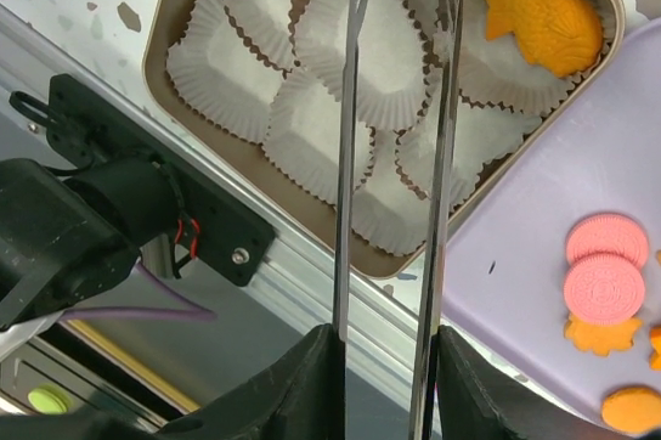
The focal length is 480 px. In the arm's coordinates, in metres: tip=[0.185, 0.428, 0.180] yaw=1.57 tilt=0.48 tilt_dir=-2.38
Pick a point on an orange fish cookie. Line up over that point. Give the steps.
Orange fish cookie: at (540, 22)
Spot straight below the gripper: (465, 202)
Error right in the image ≈ 0.023 m
Error up in the image ≈ 0.081 m
Image right, in the arm's axes = (cos(yaw), sin(yaw)) = (cos(1.57), sin(1.57)) = (0.001, 1.000)
Image up, in the arm's axes = (-sin(yaw), cos(yaw)) = (-1.000, 0.001)
Move = error right * image right + error up * image up = 0.023 * (0.001, 1.000) + 0.081 * (-1.000, 0.001) = (-0.081, 0.023) m
Goal = tip + move = (0.185, 0.428) + (-0.081, 0.023) = (0.104, 0.451) m
Distance to move = sqrt((-0.081)^2 + 0.023^2) = 0.084 m
Lined up to begin with (within 0.02 m)? 0.084 >= 0.02, so no
